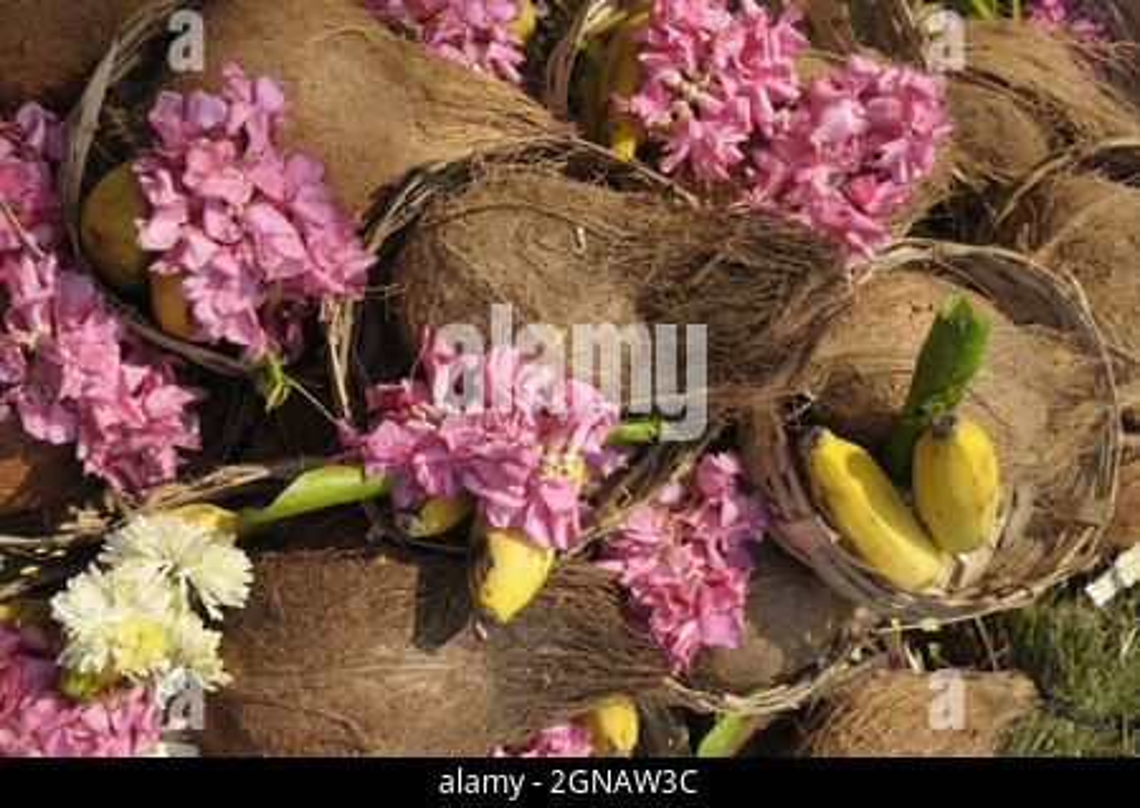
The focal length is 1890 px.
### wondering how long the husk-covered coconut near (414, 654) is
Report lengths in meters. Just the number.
0.200

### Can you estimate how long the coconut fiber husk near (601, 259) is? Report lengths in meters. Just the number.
0.215

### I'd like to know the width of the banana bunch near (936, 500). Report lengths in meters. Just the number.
0.089

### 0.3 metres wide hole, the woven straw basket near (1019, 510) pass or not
Yes.

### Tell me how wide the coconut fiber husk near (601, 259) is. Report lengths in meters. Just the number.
0.100

